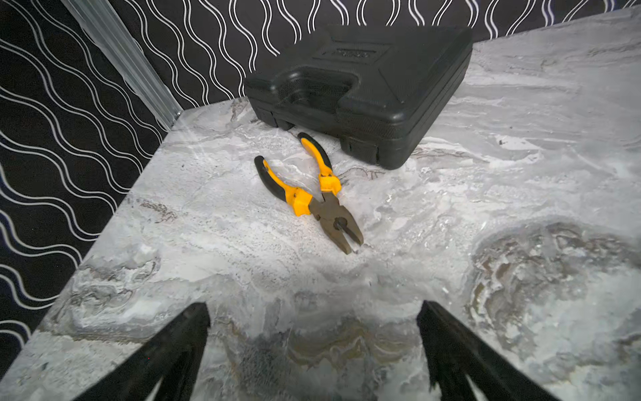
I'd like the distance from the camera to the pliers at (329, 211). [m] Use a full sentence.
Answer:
The pliers at (329, 211) lies at roughly 0.195 metres from the camera.
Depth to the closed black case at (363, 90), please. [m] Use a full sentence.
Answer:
The range from the camera to the closed black case at (363, 90) is 0.217 metres.
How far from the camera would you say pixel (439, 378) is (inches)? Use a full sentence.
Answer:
The camera is separated from pixel (439, 378) by 3.3 inches.
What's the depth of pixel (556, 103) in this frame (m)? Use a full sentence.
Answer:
The camera is separated from pixel (556, 103) by 0.241 metres.
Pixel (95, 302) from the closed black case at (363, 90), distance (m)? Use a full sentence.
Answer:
A string stretched from pixel (95, 302) to the closed black case at (363, 90) would measure 0.317 metres.
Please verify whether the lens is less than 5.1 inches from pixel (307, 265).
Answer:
no
